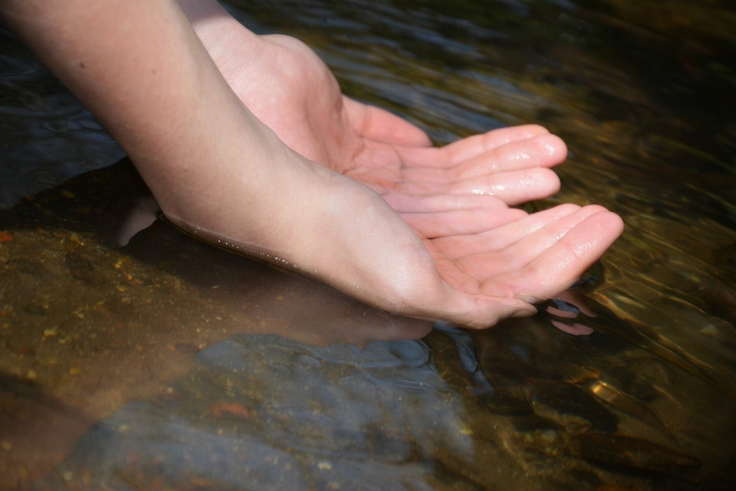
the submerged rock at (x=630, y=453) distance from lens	50 cm
